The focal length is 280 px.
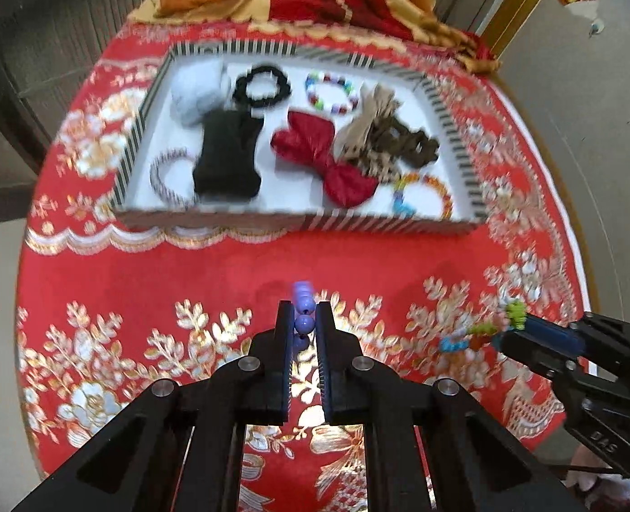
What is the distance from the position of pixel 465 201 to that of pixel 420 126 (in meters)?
0.12

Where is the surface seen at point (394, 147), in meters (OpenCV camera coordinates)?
(0.081, -0.108, 0.258)

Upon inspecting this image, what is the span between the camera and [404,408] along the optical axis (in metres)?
0.06

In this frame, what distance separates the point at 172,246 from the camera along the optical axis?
0.20 metres

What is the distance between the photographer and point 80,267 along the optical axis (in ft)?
0.56

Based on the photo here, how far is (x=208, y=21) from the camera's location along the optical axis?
303 millimetres

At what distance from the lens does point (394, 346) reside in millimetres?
214

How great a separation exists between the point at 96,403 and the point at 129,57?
0.42m

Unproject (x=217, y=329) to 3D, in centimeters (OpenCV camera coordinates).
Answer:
(-7.0, 5.3, 18.8)

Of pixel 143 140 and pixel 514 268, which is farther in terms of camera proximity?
pixel 514 268

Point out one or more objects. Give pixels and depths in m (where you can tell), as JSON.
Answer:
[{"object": "orange bracelet", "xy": [431, 193]}, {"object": "red bow", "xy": [329, 161], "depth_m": 0.228}, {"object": "striped tray", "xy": [297, 222], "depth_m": 0.205}, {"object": "purple bead bracelet", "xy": [304, 306]}, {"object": "black bow", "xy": [227, 159], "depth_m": 0.187}]

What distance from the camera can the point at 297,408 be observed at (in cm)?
18.3

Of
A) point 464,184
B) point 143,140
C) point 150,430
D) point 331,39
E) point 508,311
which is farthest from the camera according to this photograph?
point 331,39

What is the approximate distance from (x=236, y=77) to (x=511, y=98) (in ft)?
1.88

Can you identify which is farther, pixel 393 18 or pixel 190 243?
pixel 393 18

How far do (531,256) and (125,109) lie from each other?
1.733ft

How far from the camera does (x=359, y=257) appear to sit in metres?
0.23

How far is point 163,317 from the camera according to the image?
181 mm
